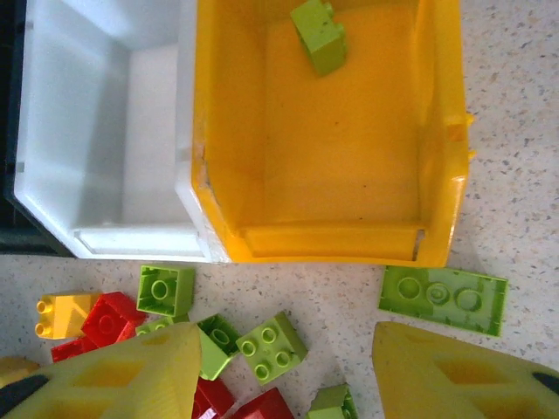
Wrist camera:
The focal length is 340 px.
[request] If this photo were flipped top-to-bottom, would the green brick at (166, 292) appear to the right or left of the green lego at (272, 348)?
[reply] Left.
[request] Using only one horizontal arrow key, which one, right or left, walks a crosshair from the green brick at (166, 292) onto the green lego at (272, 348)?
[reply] Right.
